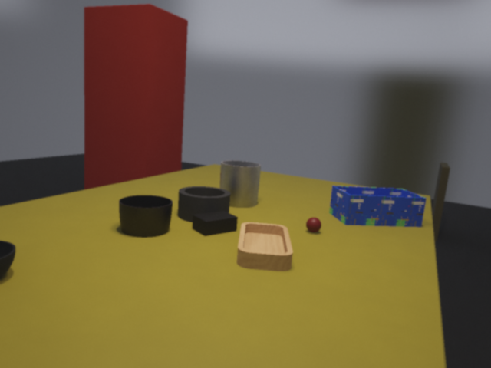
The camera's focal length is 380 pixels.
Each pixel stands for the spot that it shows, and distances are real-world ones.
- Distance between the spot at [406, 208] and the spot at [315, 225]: 219mm
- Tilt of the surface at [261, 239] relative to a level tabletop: 0°
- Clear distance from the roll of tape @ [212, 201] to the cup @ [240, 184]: 48mm
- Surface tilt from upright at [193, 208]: 0°
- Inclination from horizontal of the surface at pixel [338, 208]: 90°
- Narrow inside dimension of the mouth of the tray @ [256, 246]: 61mm
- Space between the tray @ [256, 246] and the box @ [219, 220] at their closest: 24mm
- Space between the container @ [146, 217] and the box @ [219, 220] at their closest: 35mm
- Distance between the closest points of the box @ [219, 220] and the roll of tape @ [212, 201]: 11mm
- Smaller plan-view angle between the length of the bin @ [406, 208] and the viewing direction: 80°
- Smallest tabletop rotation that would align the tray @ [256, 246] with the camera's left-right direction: 88°
